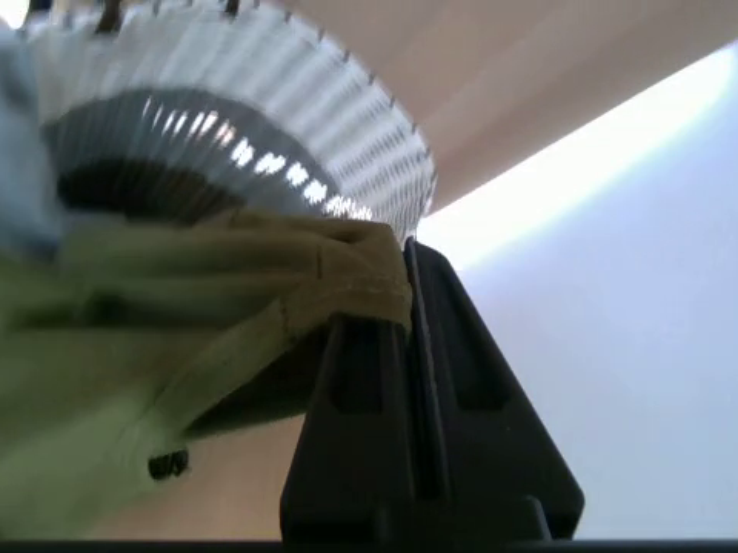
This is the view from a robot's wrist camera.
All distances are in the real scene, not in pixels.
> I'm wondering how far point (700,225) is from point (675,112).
Roughly 19.9cm.
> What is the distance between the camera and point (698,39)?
Roughly 72.6cm.
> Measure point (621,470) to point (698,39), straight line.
Roughly 62.6cm.
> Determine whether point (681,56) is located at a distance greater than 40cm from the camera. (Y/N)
Y.
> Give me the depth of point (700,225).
Roughly 68.0cm.
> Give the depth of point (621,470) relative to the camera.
Roughly 64.0cm.
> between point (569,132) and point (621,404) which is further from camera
Point (569,132).
